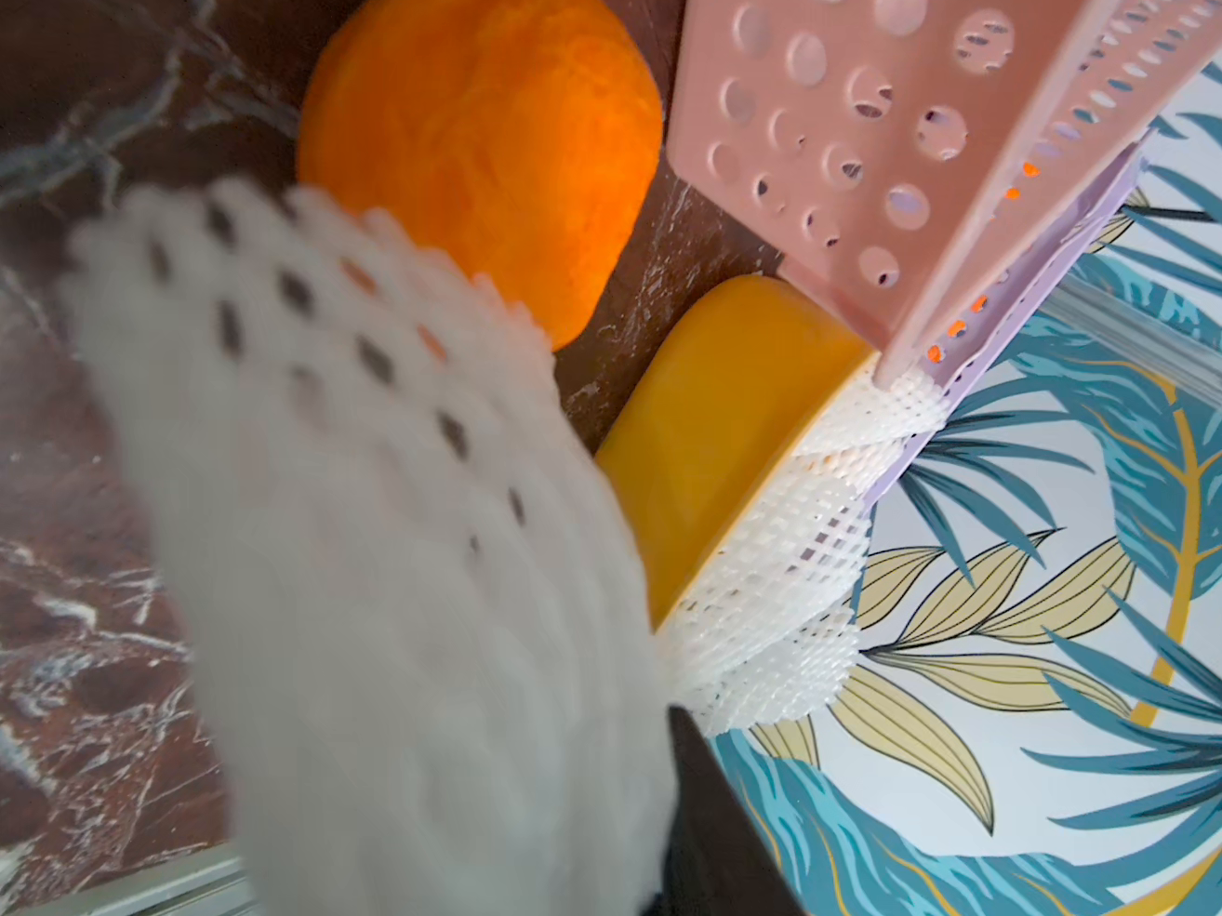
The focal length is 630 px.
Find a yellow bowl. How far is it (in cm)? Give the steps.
Location: (754, 361)
Endpoints: (638, 385), (763, 487)
Apparent size = sqrt((763 - 638)**2 + (487 - 385)**2) = 161 px
Physical size ~ 6.0 cm
Distance = focal length * physical size / apparent size = 630 * 6.0 / 161 = 23.5 cm
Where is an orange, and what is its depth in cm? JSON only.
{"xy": [482, 120], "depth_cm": 8.1}
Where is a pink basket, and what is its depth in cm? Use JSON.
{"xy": [928, 62], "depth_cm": 10.6}
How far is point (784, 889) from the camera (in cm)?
6.3
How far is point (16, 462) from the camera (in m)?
0.10
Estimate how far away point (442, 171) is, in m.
0.08
